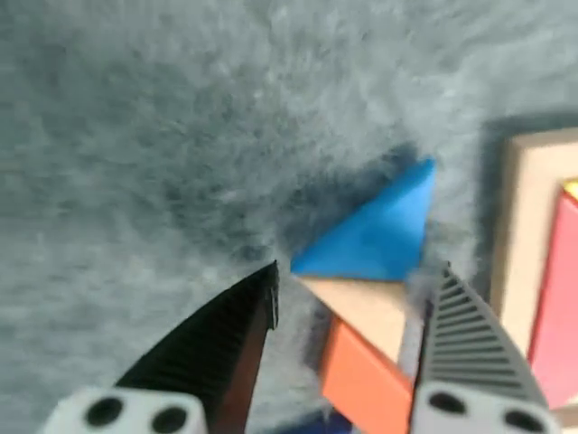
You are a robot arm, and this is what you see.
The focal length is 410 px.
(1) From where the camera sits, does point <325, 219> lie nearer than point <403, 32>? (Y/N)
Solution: N
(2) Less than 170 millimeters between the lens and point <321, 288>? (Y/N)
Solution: Y
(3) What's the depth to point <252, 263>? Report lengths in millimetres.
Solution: Approximately 125 millimeters.
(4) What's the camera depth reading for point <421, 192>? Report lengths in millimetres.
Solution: Its depth is about 100 millimeters.
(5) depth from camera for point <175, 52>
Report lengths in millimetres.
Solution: The camera is 96 millimeters from point <175, 52>.
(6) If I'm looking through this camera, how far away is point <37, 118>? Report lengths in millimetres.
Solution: Close to 106 millimeters.
